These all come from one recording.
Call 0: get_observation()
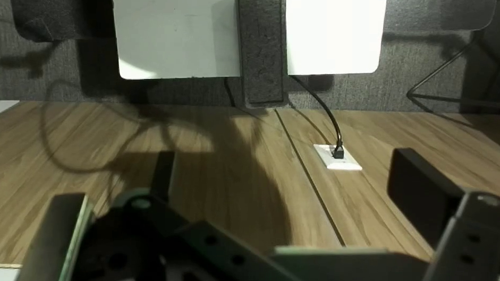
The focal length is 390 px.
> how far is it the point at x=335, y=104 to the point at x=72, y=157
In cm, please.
94.1
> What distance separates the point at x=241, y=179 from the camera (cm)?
90.4
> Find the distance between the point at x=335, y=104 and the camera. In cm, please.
147.6
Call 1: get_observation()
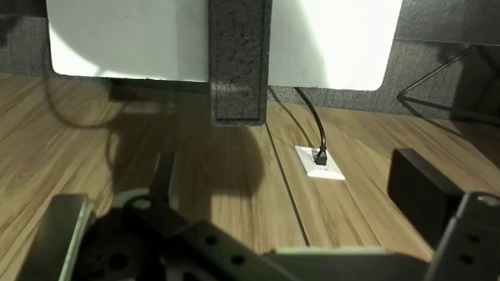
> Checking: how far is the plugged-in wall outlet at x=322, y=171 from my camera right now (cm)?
93.0
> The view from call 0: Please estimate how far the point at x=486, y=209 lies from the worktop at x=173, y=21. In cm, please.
38.0
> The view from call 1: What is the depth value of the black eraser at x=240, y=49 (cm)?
32.7
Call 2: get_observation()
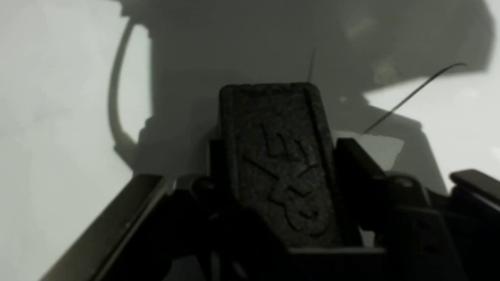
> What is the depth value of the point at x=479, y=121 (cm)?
22.9
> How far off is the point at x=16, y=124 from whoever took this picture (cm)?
20.8
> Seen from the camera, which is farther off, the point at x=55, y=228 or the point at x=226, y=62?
point at x=226, y=62
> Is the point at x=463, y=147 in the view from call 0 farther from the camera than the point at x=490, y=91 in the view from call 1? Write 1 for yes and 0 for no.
0
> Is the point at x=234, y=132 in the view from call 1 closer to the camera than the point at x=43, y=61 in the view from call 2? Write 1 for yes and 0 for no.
0
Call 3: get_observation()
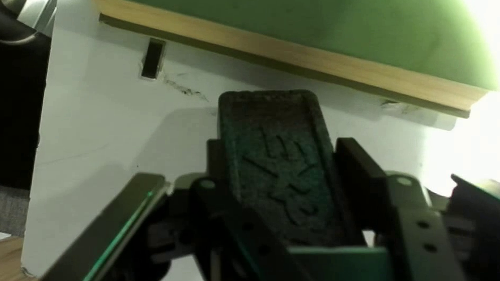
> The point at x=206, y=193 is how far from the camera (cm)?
11.7
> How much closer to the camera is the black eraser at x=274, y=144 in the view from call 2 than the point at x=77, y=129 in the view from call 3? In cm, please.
8.6
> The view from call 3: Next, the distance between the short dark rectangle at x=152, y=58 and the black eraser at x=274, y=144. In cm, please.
11.8
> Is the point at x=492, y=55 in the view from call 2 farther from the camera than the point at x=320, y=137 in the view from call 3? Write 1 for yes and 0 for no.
1
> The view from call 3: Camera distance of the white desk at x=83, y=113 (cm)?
24.8
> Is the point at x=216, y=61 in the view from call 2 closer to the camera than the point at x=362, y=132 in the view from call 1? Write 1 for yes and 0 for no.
1
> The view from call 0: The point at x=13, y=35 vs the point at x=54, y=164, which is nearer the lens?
point at x=54, y=164
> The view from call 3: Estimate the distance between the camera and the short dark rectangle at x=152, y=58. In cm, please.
24.3
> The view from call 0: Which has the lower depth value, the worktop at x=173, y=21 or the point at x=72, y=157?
worktop at x=173, y=21
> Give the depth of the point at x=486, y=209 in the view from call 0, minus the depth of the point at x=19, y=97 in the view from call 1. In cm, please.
-96.6
